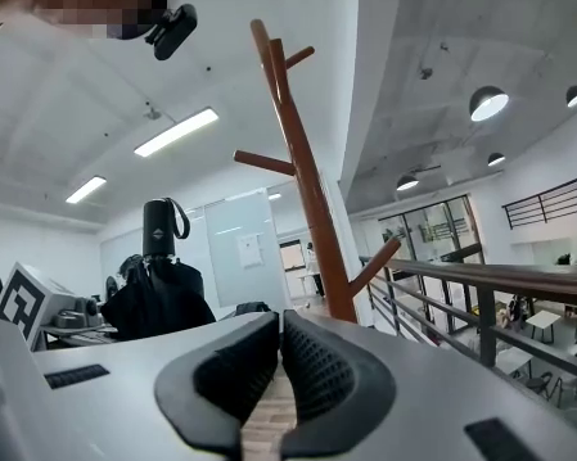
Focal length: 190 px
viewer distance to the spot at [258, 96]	267 cm
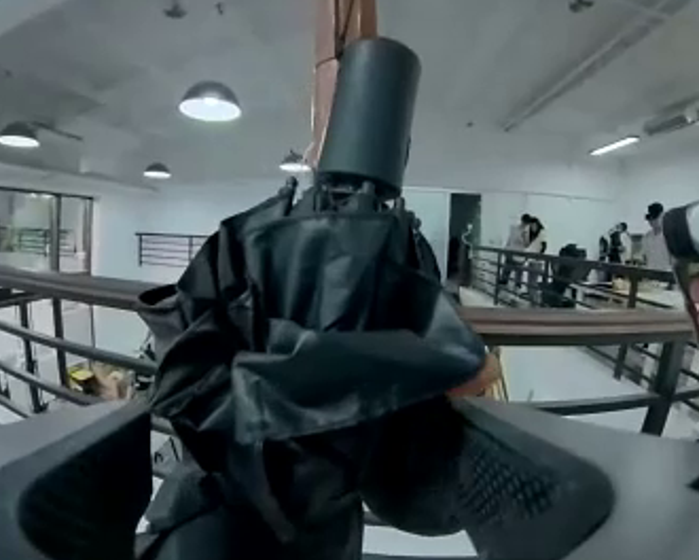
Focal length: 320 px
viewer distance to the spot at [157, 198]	603 cm
